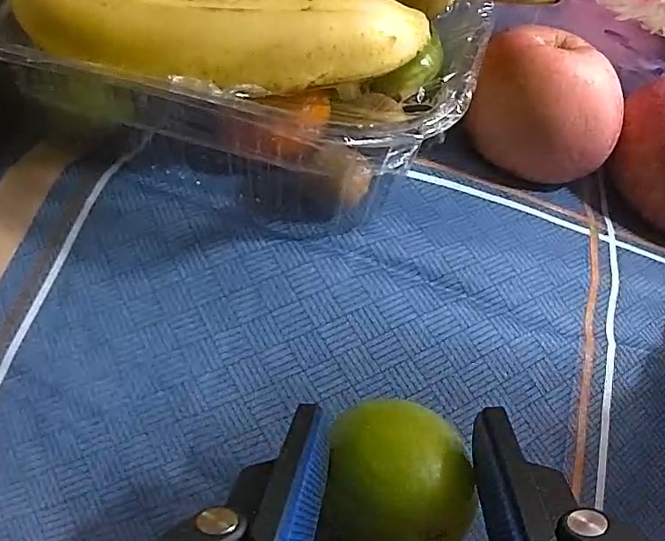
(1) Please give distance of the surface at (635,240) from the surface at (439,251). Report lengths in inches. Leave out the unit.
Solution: 3.7
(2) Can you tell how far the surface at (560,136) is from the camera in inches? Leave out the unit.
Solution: 7.5
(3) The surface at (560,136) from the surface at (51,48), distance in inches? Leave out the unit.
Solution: 7.3
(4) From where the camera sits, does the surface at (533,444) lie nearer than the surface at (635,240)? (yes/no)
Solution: Yes
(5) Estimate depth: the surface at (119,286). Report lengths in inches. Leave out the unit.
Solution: 6.8
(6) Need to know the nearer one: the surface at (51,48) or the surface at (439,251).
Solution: surface at (51,48)
